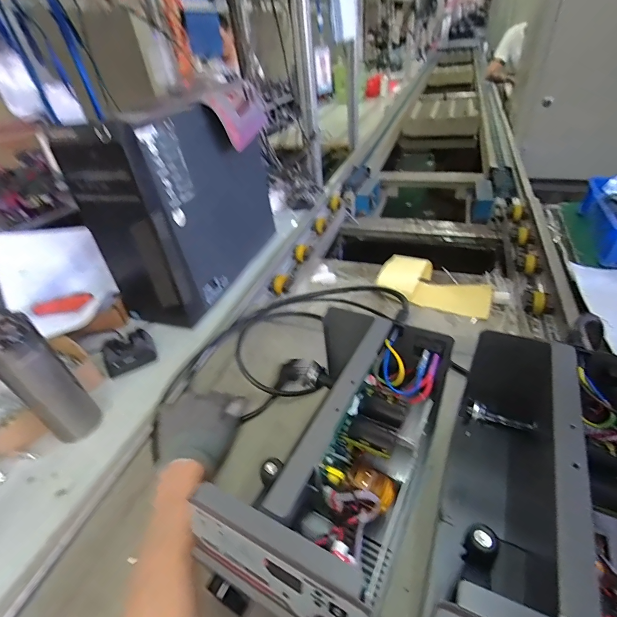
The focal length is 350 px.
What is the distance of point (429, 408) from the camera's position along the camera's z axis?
0.41 metres

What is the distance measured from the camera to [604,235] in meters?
0.71

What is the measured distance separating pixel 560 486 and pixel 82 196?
744 mm

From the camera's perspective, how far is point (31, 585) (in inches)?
15.45

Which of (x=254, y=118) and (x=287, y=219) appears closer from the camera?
(x=254, y=118)

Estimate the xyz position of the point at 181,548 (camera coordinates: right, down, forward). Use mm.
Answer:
(-118, 223, 325)

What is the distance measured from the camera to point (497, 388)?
399mm

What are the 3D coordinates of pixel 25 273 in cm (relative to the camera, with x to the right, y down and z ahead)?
(-58.5, -7.3, 72.3)

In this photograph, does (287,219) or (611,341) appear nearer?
(611,341)

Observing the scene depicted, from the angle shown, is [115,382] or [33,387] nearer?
[33,387]

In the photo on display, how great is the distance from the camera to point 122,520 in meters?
0.43

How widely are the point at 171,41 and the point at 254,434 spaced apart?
121.5 cm

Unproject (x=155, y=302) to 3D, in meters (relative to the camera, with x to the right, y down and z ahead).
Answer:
(-0.308, -0.013, 0.705)

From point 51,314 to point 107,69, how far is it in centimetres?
69.8

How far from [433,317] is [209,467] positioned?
55.1 centimetres

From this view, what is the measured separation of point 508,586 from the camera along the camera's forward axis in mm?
270

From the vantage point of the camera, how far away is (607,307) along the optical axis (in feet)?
2.03

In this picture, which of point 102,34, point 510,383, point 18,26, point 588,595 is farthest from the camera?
point 102,34

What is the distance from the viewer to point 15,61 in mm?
755

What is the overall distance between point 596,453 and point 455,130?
2305 mm

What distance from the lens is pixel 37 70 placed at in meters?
0.79

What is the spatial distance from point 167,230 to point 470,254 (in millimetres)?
939

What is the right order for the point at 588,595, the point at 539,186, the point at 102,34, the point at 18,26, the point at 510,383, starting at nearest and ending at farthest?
1. the point at 588,595
2. the point at 510,383
3. the point at 18,26
4. the point at 102,34
5. the point at 539,186
